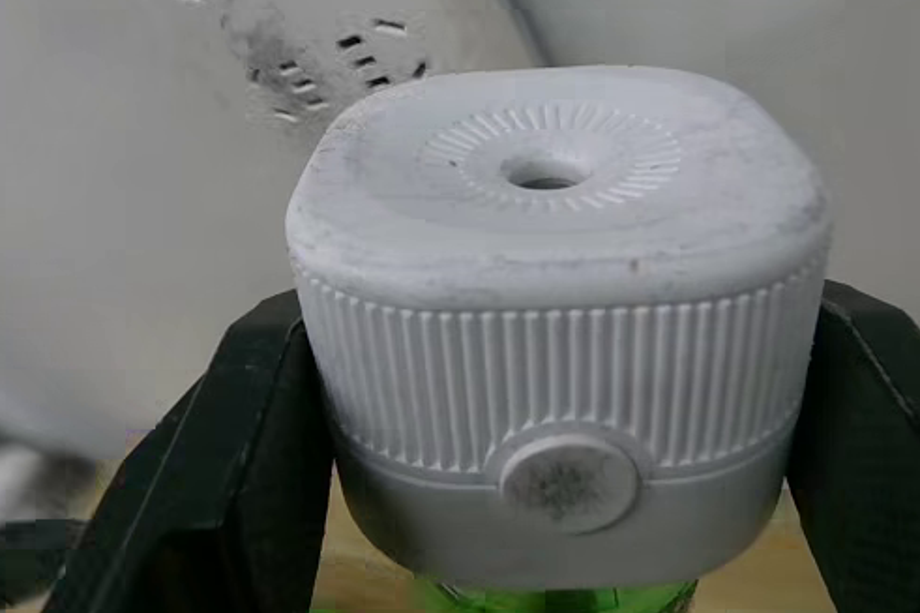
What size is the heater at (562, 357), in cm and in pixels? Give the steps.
Actual size: about 6.9 cm
Edges: (551, 70), (571, 587)
Apparent size = sqrt((571 - 551)^2 + (587 - 70)^2) = 517 px
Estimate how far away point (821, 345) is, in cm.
8.0
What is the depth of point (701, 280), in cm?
6.2
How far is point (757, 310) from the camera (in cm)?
6.4
